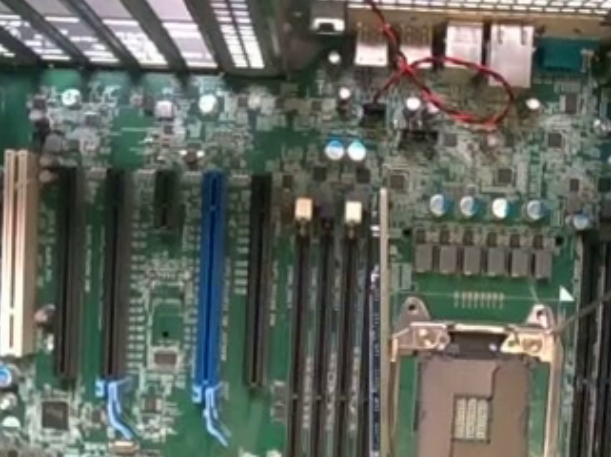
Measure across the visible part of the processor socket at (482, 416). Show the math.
Physical span ≈ 6.4 cm
Endpoints: (414, 415), (559, 418)
Apparent span = √((559 - 414)² + (418 - 415)²) = 145 px
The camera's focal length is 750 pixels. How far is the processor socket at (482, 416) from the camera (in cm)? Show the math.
Distance = focal length · physical span / apparent span = 750 · 6.4 / 145 = 33.1 cm
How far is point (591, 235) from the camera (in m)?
0.32
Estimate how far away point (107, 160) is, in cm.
32.3
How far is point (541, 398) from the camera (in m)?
0.33
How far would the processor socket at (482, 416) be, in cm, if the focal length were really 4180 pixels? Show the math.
Distance = focal length · physical span / apparent span = 4180 · 6.4 / 145 = 184.5 cm
